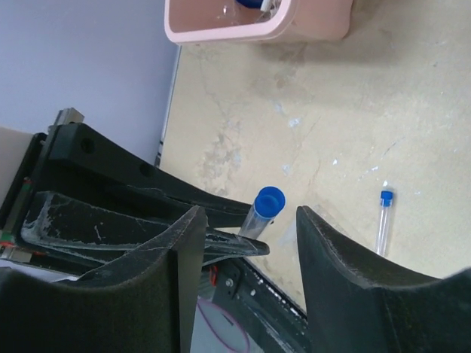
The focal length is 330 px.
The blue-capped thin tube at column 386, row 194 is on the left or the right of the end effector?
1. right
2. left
1
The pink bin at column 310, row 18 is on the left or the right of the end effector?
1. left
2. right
2
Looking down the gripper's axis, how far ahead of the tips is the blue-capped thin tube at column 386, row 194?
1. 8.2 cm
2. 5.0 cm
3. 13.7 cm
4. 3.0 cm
3
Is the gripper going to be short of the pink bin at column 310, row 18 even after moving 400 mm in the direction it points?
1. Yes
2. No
2
